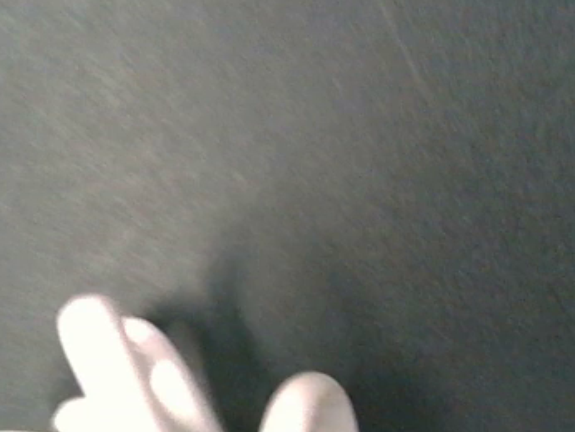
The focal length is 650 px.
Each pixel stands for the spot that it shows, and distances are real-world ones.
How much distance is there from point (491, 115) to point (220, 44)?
49mm

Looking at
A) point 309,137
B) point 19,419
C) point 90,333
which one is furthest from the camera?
point 19,419

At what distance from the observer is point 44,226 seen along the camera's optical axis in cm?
12.9

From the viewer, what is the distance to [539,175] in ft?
0.357

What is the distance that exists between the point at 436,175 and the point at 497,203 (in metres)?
0.012

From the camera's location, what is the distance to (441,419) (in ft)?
0.385

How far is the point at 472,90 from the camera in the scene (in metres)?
0.109

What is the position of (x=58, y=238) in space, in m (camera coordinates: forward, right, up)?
(0.129, -0.045, -0.005)

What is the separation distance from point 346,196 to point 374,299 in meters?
0.019

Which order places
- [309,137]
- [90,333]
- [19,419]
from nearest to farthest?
[90,333], [309,137], [19,419]

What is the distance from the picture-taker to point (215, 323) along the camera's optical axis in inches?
4.88

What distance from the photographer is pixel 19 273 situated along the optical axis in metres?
0.132

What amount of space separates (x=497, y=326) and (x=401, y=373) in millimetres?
19

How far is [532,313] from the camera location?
4.40 inches

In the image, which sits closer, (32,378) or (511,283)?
(511,283)

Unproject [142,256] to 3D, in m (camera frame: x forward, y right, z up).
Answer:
(0.126, -0.028, -0.008)

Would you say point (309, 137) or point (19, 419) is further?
point (19, 419)

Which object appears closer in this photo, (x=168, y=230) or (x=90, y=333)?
(x=90, y=333)

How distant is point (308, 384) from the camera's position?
0.098 meters

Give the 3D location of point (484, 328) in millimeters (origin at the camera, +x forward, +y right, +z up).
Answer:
(114, 35, -20)

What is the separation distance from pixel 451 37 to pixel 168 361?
7.1 cm

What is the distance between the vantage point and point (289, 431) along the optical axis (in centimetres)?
9.2

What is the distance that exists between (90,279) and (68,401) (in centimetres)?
2.7
